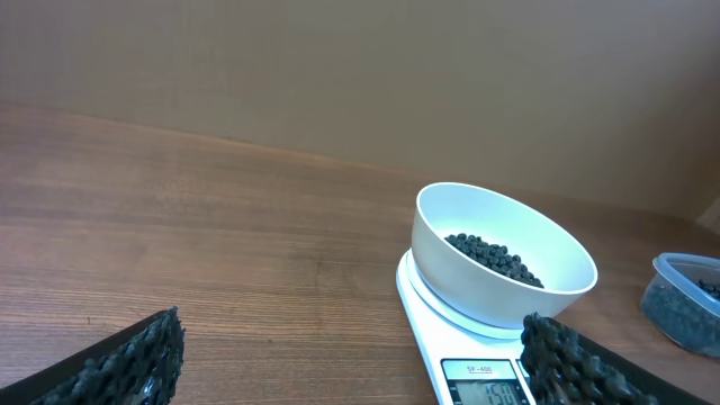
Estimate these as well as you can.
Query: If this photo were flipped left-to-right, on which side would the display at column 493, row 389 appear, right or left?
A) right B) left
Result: B
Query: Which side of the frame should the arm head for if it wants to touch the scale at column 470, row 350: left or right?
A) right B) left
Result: A
